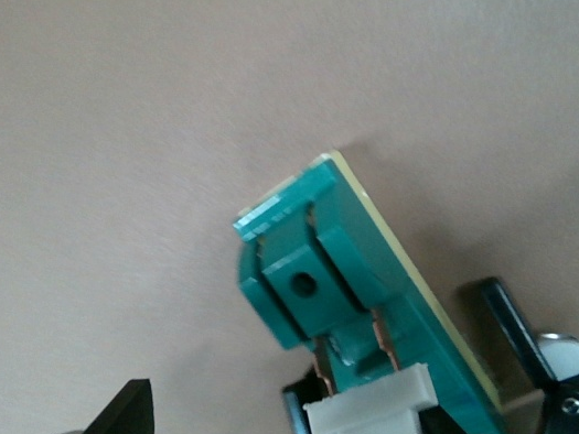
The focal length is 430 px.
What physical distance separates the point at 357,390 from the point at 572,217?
0.10 meters

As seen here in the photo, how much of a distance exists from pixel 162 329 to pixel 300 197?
0.11 meters

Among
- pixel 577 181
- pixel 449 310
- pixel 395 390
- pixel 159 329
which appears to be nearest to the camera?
pixel 395 390

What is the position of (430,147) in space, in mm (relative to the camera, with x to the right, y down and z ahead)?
(51, -25, 154)

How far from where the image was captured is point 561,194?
0.14m

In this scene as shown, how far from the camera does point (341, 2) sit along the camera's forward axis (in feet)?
0.50

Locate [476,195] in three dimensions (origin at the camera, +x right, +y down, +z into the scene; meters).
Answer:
(0.069, -0.008, 0.153)

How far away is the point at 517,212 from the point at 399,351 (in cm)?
6.7

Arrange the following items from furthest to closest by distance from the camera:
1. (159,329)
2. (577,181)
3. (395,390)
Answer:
(159,329) → (577,181) → (395,390)

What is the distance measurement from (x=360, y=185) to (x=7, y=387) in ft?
0.79

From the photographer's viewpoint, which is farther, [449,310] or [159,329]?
[159,329]

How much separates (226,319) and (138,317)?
0.05 m

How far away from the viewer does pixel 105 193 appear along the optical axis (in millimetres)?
199

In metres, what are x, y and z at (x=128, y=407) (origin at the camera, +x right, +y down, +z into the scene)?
(-0.049, 0.058, 0.130)

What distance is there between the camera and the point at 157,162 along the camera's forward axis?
0.614ft

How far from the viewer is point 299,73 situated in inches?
6.34

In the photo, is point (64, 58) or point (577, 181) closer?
point (577, 181)

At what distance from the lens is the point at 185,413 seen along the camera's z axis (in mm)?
218

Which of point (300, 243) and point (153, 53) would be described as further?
point (153, 53)

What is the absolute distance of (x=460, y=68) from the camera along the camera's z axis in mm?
145

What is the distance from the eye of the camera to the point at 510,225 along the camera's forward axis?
0.15 metres

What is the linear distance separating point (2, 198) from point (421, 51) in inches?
8.13

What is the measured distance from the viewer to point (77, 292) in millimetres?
218
